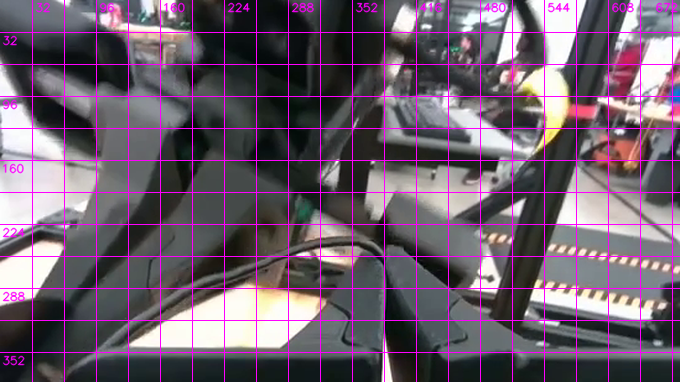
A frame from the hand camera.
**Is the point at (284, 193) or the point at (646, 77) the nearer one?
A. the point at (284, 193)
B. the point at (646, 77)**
A.

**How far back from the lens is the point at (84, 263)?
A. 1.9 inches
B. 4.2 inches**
B.

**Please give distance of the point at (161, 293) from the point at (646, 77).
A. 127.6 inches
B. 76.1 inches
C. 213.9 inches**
C.

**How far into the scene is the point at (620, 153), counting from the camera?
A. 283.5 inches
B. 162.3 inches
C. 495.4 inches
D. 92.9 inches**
B.

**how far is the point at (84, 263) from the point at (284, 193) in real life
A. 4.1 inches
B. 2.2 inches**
B.

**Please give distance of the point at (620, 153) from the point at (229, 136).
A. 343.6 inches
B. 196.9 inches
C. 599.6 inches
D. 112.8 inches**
B.

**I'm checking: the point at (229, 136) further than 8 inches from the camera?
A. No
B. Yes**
A.

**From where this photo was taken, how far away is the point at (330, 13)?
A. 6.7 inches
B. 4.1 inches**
B.

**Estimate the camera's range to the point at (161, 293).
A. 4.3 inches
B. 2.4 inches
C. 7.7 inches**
A.

